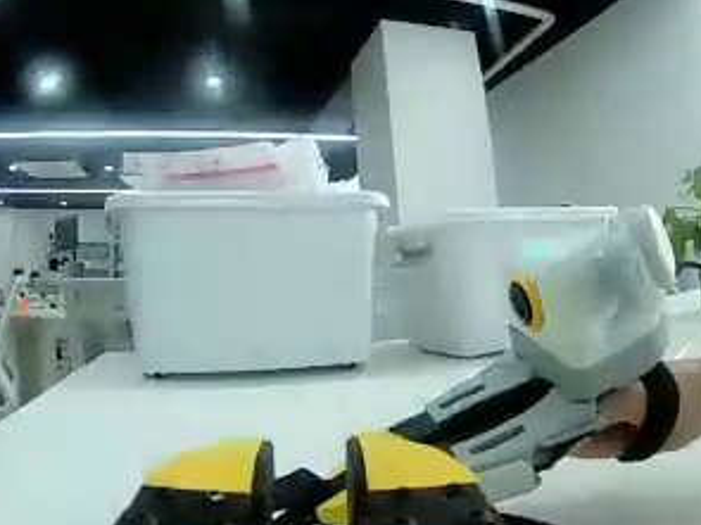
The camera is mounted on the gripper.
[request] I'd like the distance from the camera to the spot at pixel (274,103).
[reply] Around 4.79 m.
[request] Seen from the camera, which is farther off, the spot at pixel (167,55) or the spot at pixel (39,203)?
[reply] The spot at pixel (39,203).
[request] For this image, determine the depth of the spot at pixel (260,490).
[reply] Around 0.08 m.
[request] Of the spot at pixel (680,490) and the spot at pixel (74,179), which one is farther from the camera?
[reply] The spot at pixel (74,179).
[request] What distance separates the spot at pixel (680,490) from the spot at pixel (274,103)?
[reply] Around 4.97 m.
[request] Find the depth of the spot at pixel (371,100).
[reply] Around 3.35 m.
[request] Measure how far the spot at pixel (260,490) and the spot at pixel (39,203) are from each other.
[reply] Around 6.28 m.
